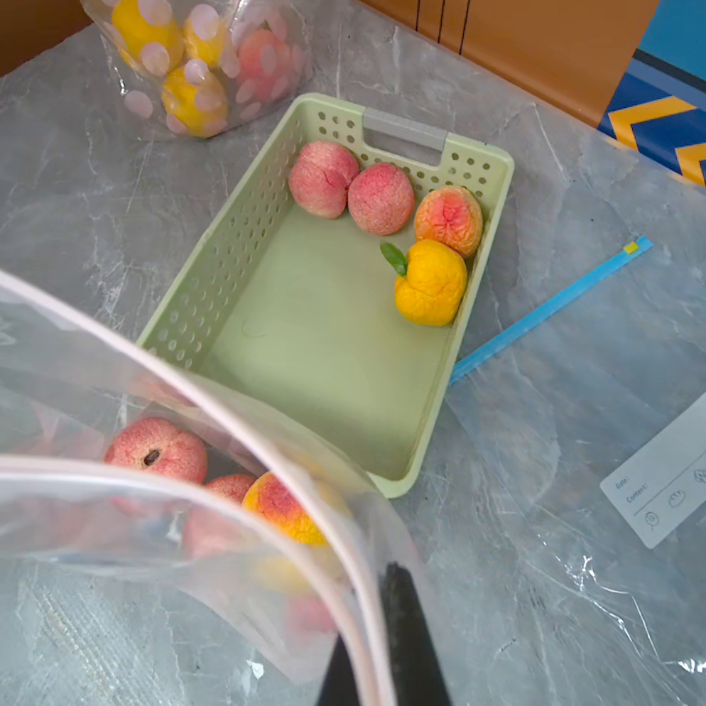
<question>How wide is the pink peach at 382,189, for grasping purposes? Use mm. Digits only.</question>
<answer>60</answer>
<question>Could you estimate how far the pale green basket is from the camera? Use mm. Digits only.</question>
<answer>435</answer>
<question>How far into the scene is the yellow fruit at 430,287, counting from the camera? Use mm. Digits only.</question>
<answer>391</answer>
